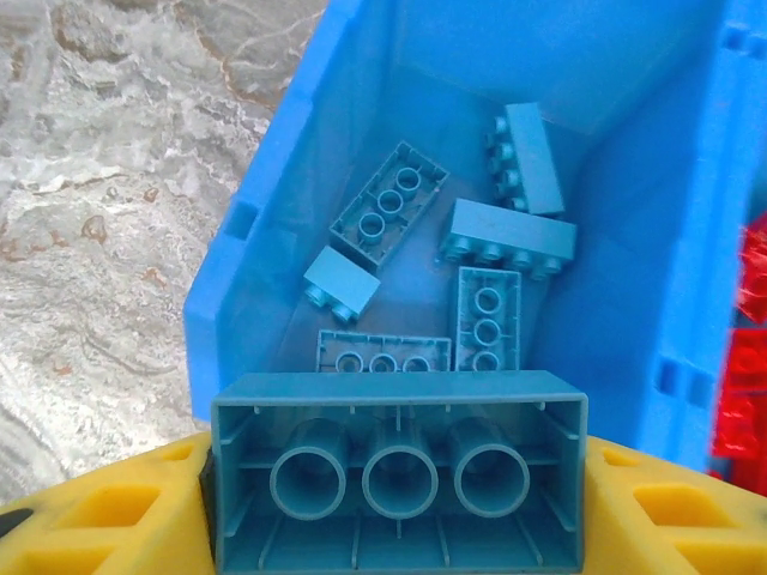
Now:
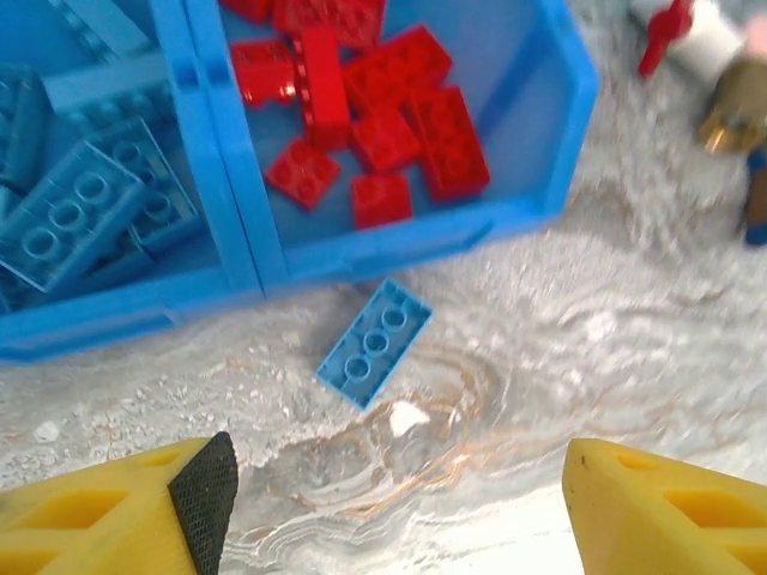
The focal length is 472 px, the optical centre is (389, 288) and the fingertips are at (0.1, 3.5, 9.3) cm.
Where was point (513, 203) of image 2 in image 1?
out of view
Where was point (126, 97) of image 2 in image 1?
[512, 250]
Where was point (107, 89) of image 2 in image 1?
[504, 238]
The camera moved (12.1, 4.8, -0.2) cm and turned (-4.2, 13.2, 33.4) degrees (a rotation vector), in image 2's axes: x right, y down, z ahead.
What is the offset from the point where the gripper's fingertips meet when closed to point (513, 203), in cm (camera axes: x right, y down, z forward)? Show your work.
In image 1: out of view, so can't triangulate
Depth ≈ 23.3 cm
Right of the camera = (x − centre x) × depth ÷ focal length = (513 − 389) × 23.3 ÷ 472 = 6.1 cm
Down from the camera = (y − centre y) × depth ÷ focal length = (203 − 288) × 23.3 ÷ 472 = -4.2 cm
From the fingertips = (right, down, depth) − fingertips = (6.1, -4.2, 23.3) − (0.1, 3.5, 9.3) = (6.0, -7.7, 14.0) cm
Is that point where the fingertips would close? no
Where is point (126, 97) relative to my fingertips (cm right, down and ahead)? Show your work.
In image 1: (512, 250)
Lens distortion: small
Corrected for the turn = (512, 250) rotated by (4.2, -13.2, -33.4) degrees = (357, 188)
Disparity in x = 357 − 126 = 231 px
Pixels from centre = 357 − 389 = -32 px
Depth = (focal length × move right − pixels from centre × move ahead) ÷ disparity = (472 × 12.1 − (-32) × (-0.2)) ÷ 231 = (5711.2 − 6.4) ÷ 231 = 5704.8 ÷ 231 = 24.7 cm
Right of the camera ≈ -14.0 cm
Down from the camera ≈ -10.1 cm
From the fingertips = (right, down, depth) − fingertips = (-14.0, -10.1, 24.7) − (0.1, 3.5, 9.3) = (-14.1, -13.6, 15.4) cm
Is that point where the fingertips would close? no
